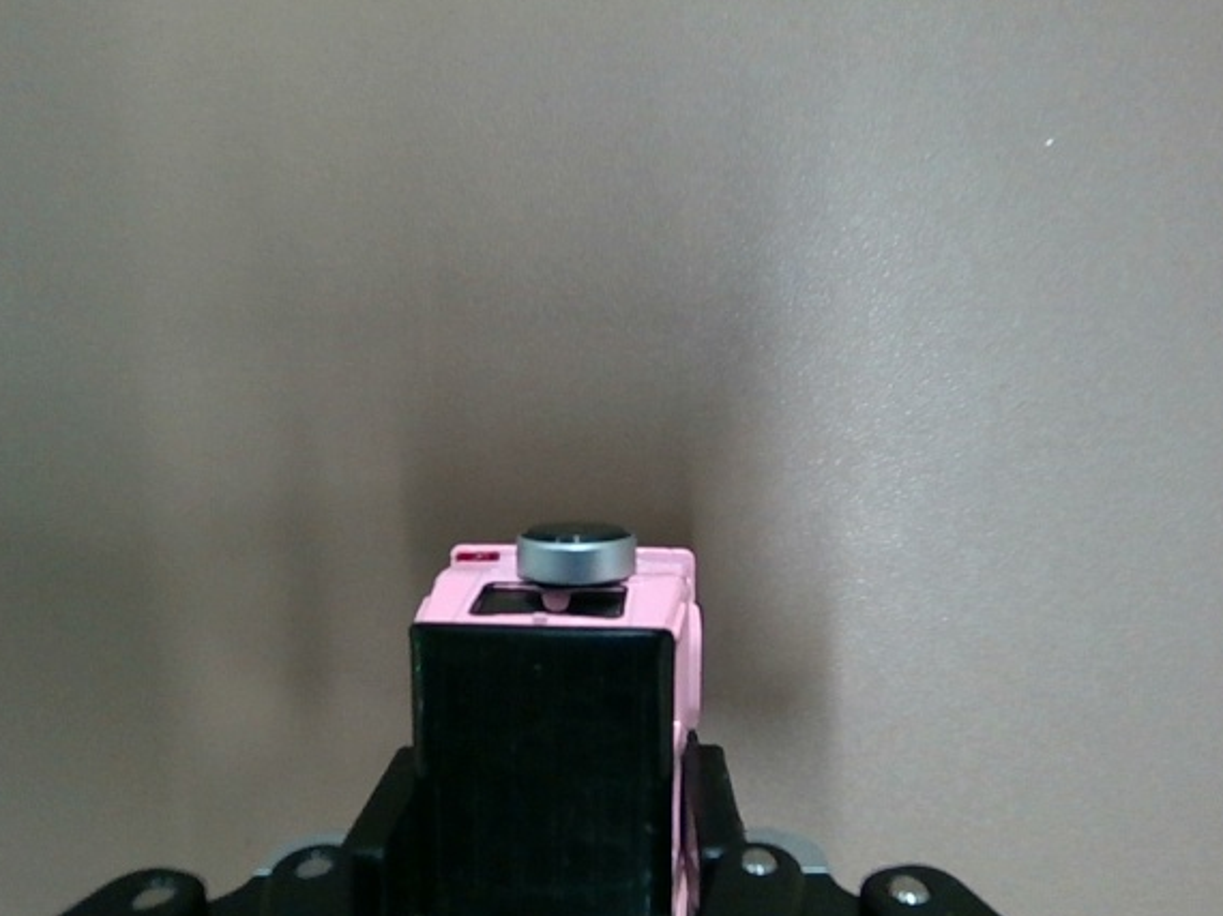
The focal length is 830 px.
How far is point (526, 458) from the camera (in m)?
0.180
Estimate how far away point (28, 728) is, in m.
0.198
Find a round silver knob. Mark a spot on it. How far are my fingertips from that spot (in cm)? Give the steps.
Where the fingertips would meet: at (557, 789), depth ≈ 16.4 cm
Round silver knob: at (576, 554), depth ≈ 14.1 cm
Ahead = object depth - fingertip depth = 14.1 - 16.4 = -2.3 cm
Right of the fingertips ≈ 0.5 cm
Down from the fingertips ≈ -4.9 cm
Distance = sqrt(ahead^2 + right^2 + down^2) = sqrt((-2.3)^2 + 0.5^2 + (-4.9)^2) = 5.4 cm
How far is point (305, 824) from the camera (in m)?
0.194
